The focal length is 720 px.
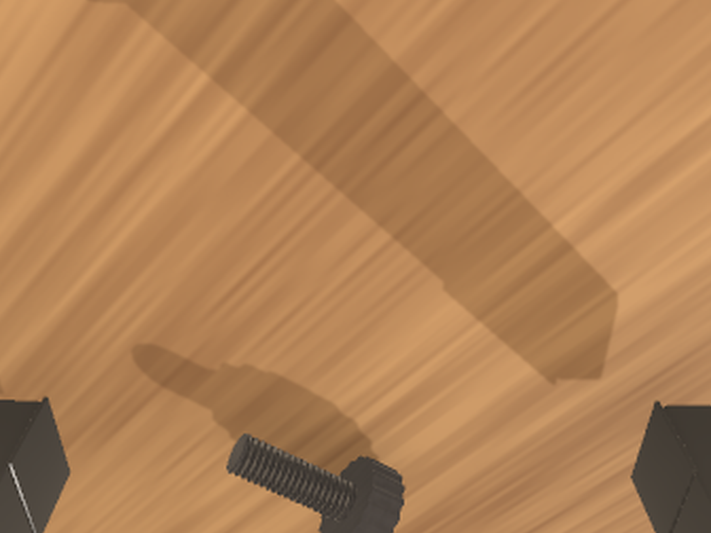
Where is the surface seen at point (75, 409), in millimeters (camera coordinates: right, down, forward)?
(-53, 27, 132)

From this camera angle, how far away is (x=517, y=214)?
11.6 centimetres

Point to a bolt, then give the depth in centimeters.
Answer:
[348, 502], 12.9 centimeters

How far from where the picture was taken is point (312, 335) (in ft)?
0.411

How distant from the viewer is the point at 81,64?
104 millimetres

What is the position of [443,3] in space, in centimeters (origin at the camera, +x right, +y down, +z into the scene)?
(1.2, -3.5, 10.1)

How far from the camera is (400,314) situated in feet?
0.406

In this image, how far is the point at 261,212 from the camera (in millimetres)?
114

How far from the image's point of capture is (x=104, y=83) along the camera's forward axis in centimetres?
10.5

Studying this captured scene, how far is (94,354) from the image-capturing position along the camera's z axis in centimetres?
12.6

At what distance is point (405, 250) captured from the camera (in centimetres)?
11.8
